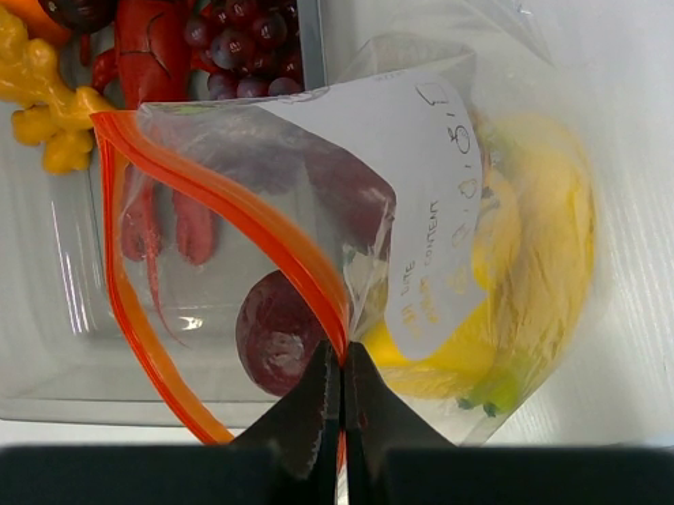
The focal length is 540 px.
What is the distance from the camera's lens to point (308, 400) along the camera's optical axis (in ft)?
0.324

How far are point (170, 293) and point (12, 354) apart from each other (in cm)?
14.6

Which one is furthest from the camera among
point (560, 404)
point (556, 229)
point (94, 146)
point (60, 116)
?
point (94, 146)

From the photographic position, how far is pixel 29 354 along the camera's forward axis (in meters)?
0.458

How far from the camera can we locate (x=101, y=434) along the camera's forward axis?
0.469m

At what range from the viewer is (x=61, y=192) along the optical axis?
461mm

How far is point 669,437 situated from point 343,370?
32.4 cm

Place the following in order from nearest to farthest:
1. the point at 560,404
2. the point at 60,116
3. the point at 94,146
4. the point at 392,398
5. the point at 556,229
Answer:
the point at 392,398
the point at 556,229
the point at 560,404
the point at 60,116
the point at 94,146

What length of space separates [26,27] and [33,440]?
1.177ft

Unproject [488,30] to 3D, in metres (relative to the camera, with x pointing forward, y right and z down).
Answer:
(0.354, 0.099, -0.145)

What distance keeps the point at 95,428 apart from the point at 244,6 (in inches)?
14.69

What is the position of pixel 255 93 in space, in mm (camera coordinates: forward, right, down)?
(345, -52, -100)

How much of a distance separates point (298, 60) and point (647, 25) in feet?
0.707

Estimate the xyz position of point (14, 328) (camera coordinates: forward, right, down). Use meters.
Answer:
(0.463, -0.281, 0.067)

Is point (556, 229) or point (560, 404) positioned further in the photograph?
point (560, 404)

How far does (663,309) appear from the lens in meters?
0.335

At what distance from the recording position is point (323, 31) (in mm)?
386

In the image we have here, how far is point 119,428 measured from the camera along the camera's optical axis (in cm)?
46.4

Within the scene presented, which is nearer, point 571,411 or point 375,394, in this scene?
point 375,394

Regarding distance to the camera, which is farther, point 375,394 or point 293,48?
point 293,48

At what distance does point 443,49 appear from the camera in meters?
0.363

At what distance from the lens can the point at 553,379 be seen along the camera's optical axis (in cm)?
35.7

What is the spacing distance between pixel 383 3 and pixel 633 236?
0.228 m
